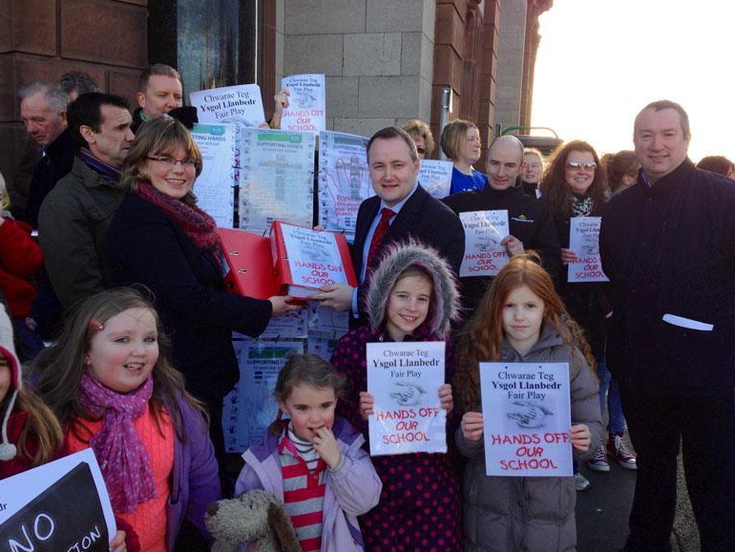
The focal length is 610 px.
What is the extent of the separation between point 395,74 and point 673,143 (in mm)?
6290

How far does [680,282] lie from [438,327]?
1103mm

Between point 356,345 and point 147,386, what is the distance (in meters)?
0.85

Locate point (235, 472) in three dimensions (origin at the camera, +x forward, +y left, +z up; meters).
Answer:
(3.74, 0.82, -1.21)

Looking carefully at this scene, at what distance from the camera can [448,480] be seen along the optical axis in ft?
8.09

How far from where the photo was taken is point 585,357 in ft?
8.54

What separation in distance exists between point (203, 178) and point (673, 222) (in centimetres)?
253

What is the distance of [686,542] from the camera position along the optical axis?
3.48 metres

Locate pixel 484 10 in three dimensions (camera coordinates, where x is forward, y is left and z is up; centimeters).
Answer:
(1567, -302, 687)

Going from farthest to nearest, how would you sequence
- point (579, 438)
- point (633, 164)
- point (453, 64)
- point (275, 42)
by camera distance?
point (453, 64)
point (275, 42)
point (633, 164)
point (579, 438)

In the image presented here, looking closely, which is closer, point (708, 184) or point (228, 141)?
point (708, 184)

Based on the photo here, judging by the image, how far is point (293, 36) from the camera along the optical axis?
8.68 meters

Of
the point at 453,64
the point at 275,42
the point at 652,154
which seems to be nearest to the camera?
the point at 652,154

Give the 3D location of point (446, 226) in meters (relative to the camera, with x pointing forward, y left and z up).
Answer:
(2.89, -0.38, 0.23)

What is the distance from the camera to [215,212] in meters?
3.57

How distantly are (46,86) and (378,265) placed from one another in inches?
101

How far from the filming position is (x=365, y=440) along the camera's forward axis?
248 centimetres

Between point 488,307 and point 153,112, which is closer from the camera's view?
point 488,307

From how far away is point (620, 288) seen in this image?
295 cm

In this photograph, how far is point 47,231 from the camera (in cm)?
272

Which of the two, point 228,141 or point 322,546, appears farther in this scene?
point 228,141

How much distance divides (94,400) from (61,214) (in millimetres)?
1097

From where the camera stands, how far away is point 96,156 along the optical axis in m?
2.95
